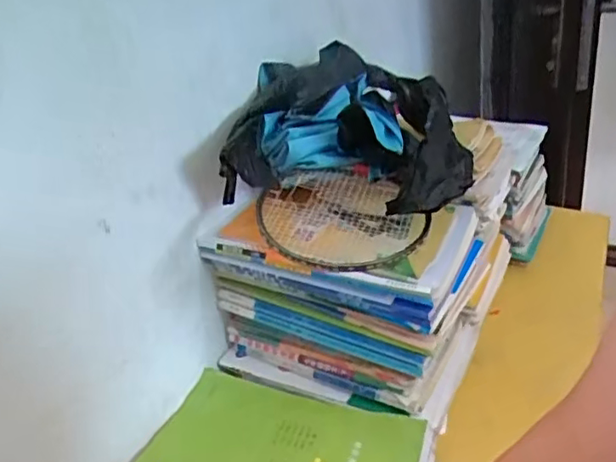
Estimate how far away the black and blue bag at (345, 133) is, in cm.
82.0
